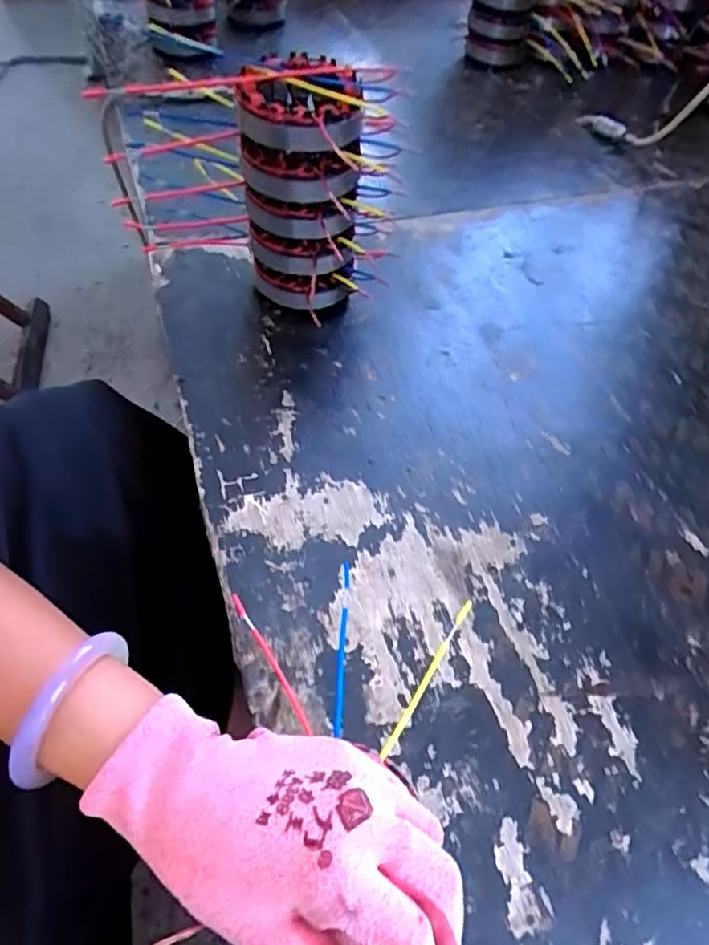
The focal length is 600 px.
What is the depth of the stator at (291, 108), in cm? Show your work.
Endpoints: (236, 108), (362, 108)
Real size ≈ 8.7 cm
Size in pixels = 362 − 236 = 126 px
Distance = focal length × real size ÷ size in pixels = 600 × 8.7 ÷ 126 = 41.4 cm
